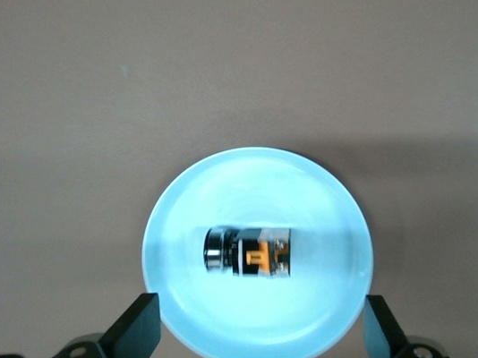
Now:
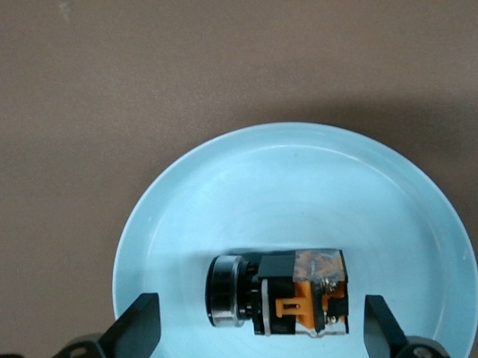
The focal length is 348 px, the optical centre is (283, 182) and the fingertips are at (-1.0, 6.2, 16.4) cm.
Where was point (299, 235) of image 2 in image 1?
[264, 217]
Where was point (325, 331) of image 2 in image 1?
[275, 274]
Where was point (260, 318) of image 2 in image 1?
[237, 263]
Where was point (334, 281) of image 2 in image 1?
[282, 243]
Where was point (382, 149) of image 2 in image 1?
[318, 167]
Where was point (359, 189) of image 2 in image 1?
[303, 190]
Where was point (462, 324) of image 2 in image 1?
[363, 276]
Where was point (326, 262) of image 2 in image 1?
[279, 234]
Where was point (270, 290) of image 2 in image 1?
[244, 246]
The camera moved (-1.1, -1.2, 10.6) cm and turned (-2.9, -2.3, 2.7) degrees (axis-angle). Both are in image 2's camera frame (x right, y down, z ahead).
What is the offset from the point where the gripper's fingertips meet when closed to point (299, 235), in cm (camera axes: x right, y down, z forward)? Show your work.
Match in image 1: (264, 217)
Lens distortion: small
Corrected for the turn = (264, 217) rotated by (2.9, 2.3, -2.7) degrees = (279, 200)
Parallax in y = 200 − 235 = -35 px
Pixels from centre = 200 − 182 = 18 px
Depth = (focal length × move down − pixels from centre × move ahead) ÷ parallax = (348 × (-1.2) − 18 × 10.6) ÷ (-35) = (-417.6 − 190.8) ÷ (-35) = -608.4 ÷ (-35) = 17.4 cm
Right of the camera = (x − centre x) × depth ÷ focal length = (299 − 283) × 17.4 ÷ 348 = 0.8 cm
Down from the camera = (y − centre y) × depth ÷ focal length = (235 − 182) × 17.4 ÷ 348 = 2.6 cm
Offset = (right, down, depth) − fingertips = (0.8, 2.6, 17.4) − (-1.0, 6.2, 16.4) = (1.8, -3.6, 1.0) cm
Would closing now pinch that exact spot? no
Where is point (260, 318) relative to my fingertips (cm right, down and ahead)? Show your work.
Match in image 1: (237, 263)
Lens distortion: small
Corrected for the turn = (237, 263) rotated by (2.9, 2.3, -2.7) degrees = (255, 246)
Parallax in y = 246 − 318 = -72 px
Pixels from centre = 246 − 182 = 64 px
Depth = (focal length × move down − pixels from centre × move ahead) ÷ parallax = (348 × (-1.2) − 64 × 10.6) ÷ (-72) = (-417.6 − 678.4) ÷ (-72) = -1096 ÷ (-72) = 15.2 cm
Right of the camera = (x − centre x) × depth ÷ focal length = (260 − 283) × 15.2 ÷ 348 = -1.0 cm
Down from the camera = (y − centre y) × depth ÷ focal length = (318 − 182) × 15.2 ÷ 348 = 5.9 cm
Offset = (right, down, depth) − fingertips = (-1.0, 5.9, 15.2) − (-1.0, 6.2, 16.4) = (0.0, -0.3, -1.2) cm
Would closing now pinch that exact spot? yes
